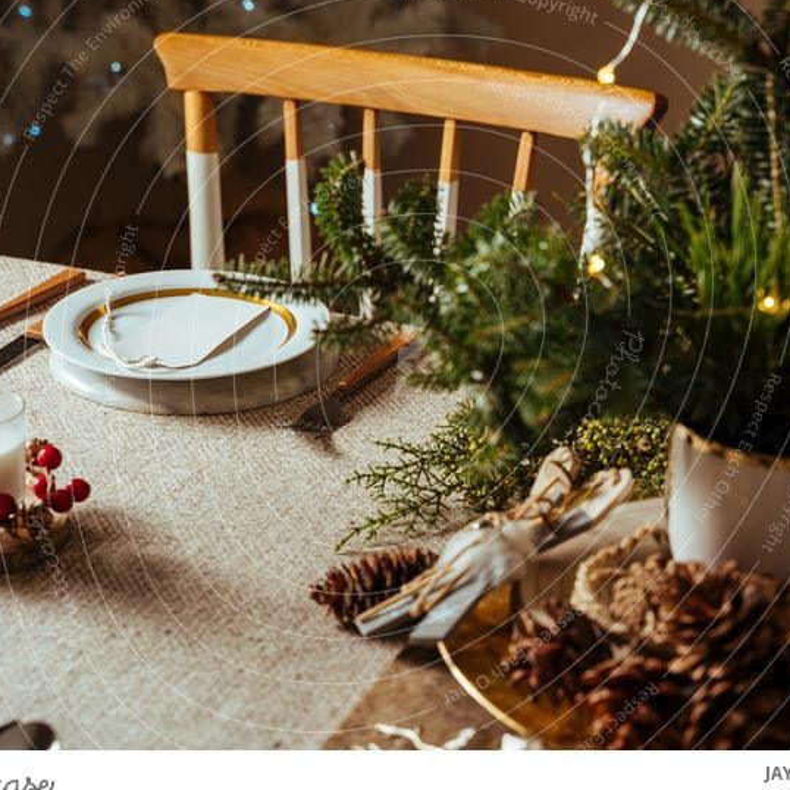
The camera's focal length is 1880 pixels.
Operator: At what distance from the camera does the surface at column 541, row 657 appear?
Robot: 4.0 feet
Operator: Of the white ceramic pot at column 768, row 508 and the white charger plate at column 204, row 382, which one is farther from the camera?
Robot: the white charger plate
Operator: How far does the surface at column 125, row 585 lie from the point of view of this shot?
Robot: 4.4 feet
